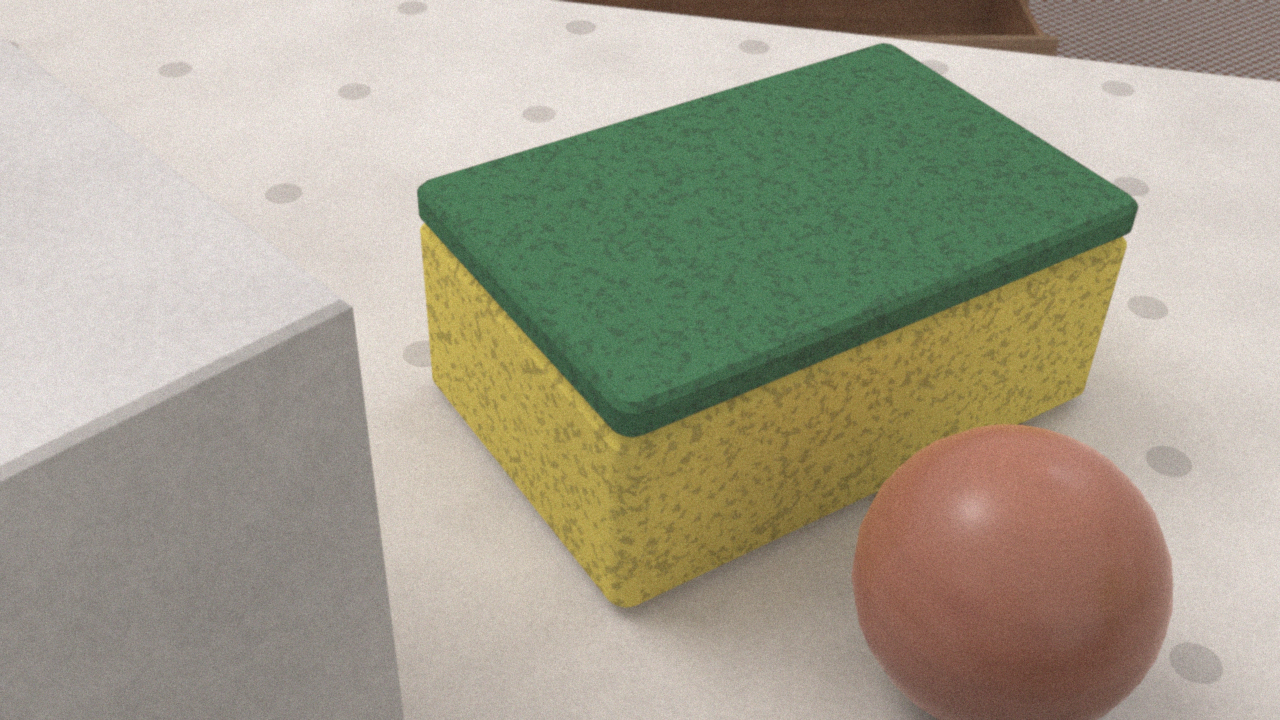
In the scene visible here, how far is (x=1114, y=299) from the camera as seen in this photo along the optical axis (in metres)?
0.267

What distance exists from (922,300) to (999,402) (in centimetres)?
3.6

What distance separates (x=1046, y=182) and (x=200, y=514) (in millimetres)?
143

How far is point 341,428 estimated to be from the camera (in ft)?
0.455

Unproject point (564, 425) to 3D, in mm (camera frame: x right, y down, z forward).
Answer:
(-10, 9, 197)

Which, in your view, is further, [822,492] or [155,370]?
[822,492]

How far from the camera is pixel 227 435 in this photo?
0.422 ft

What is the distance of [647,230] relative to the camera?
21.0 cm

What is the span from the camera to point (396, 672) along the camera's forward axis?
0.165 metres

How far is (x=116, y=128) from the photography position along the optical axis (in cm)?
15.3

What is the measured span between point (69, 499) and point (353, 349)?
0.093 feet

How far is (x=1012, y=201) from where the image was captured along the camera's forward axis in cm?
21.8

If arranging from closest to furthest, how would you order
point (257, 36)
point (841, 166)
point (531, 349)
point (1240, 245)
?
1. point (531, 349)
2. point (841, 166)
3. point (1240, 245)
4. point (257, 36)

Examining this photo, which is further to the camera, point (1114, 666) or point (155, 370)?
point (1114, 666)

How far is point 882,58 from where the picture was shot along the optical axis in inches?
9.92

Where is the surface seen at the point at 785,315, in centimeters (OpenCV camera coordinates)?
(2.0, -0.6, 19.5)

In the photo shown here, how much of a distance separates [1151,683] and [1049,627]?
4.2 cm

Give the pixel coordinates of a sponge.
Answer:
[760,305]
